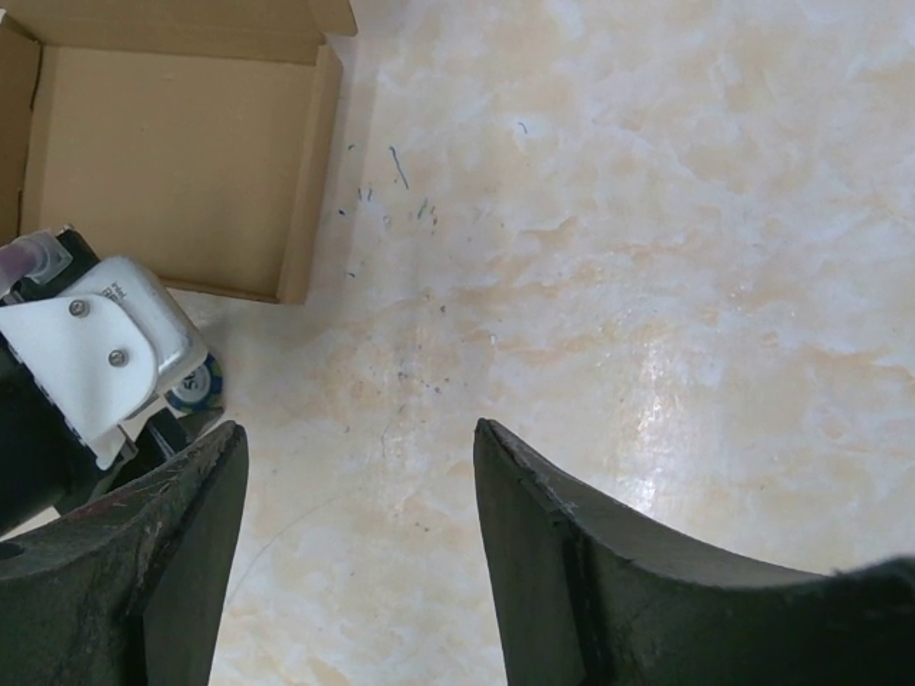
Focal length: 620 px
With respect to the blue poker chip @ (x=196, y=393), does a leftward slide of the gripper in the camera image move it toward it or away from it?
Toward it
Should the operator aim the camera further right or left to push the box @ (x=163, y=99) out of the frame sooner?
Right
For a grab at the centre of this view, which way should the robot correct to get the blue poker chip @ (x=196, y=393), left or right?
Left
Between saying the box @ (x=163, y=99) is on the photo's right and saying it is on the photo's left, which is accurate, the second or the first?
The second
